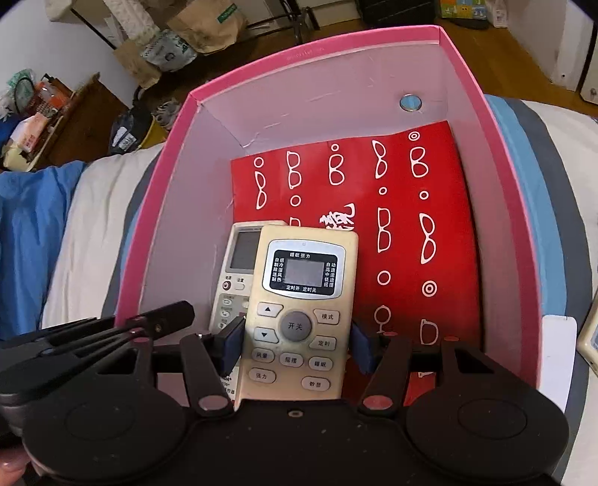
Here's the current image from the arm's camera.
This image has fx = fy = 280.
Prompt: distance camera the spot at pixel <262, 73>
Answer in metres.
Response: 0.176 metres.

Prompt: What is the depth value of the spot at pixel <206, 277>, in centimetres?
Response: 21.4 centimetres.

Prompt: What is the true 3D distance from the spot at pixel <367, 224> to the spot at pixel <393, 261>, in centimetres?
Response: 3.5 centimetres.

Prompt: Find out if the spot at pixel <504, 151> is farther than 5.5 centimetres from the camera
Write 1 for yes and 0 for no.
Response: 1

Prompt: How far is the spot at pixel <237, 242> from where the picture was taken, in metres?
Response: 0.225 metres.

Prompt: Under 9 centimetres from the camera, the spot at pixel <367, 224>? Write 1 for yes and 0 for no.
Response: 0

